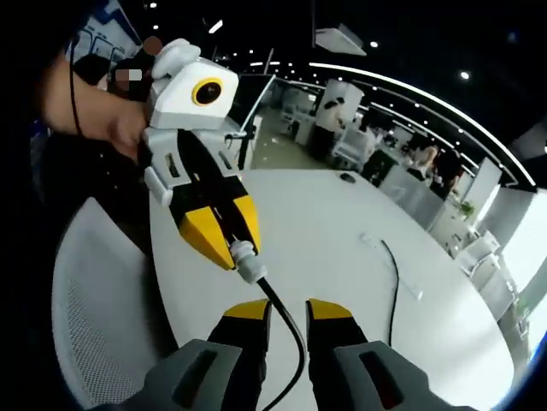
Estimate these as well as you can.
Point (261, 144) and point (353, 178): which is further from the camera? point (261, 144)
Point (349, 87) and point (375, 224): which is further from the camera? point (349, 87)
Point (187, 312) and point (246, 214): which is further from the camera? point (187, 312)
